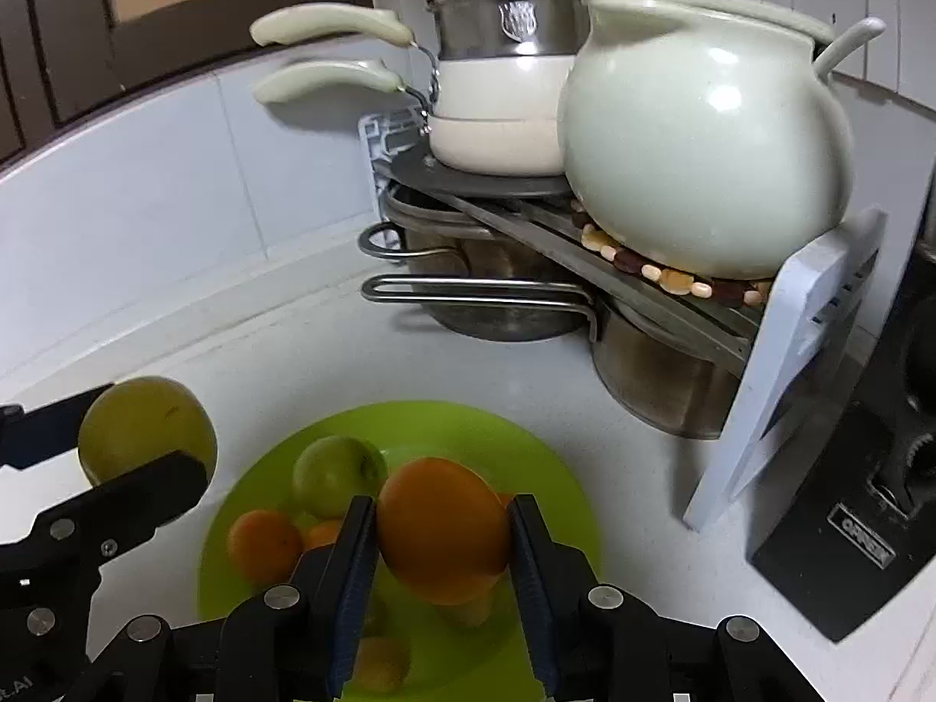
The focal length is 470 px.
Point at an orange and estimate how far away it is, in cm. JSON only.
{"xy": [441, 526], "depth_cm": 10.3}
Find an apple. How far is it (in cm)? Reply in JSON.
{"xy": [339, 467], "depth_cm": 24.5}
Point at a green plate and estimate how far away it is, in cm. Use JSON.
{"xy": [471, 685], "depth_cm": 18.2}
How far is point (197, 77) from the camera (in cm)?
32.9
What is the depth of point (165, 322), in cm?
41.5
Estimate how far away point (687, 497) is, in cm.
25.4
